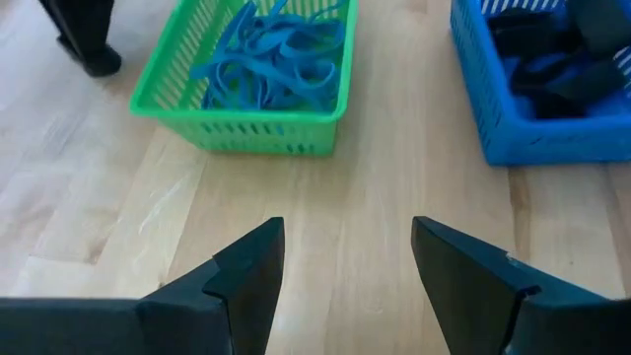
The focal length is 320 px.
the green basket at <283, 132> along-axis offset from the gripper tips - 2.6 inches.
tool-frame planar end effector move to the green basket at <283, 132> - Left by 1.1 inches; up by 0.9 inches.
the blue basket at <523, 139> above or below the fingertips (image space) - Above.
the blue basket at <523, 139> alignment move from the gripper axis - Right by 3.3 inches; up by 0.9 inches.
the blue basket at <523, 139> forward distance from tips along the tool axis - 1.9 inches.
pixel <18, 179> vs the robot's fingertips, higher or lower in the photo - Higher.
